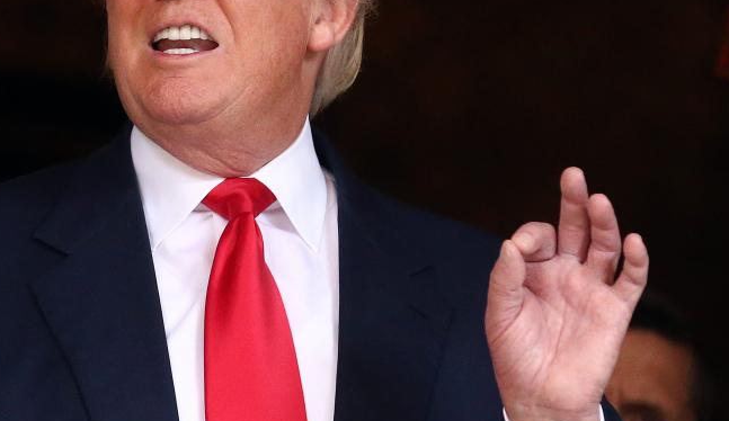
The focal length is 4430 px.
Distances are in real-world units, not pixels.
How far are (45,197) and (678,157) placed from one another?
7170 millimetres

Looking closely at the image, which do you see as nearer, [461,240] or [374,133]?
[461,240]

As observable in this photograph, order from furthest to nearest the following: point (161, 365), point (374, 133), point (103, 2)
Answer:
point (374, 133)
point (103, 2)
point (161, 365)

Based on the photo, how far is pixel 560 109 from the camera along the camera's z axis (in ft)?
39.8

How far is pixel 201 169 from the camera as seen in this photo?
16.8ft

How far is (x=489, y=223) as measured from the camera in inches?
472

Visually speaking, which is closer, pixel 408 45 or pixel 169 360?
pixel 169 360

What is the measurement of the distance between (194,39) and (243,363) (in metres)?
0.52

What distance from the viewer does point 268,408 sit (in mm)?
4662

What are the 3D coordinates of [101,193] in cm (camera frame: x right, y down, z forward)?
(-30, -2, 504)

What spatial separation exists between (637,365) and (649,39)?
4752mm

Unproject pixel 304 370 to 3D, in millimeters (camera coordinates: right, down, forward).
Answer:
(-65, 176, 4860)

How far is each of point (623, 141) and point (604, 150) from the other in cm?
6

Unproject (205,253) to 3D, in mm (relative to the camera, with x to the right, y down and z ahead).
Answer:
(-179, 49, 4994)

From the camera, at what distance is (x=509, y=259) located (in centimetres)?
444

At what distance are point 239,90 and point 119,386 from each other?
52 centimetres

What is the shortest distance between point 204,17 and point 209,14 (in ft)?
0.04

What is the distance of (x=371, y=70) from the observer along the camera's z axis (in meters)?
12.1

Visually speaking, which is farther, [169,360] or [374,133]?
[374,133]

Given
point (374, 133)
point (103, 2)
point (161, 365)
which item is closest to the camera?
point (161, 365)

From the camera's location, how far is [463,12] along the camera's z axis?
1209 centimetres

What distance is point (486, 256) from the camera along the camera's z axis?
5.34 m

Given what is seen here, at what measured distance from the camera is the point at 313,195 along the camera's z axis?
5.20 metres
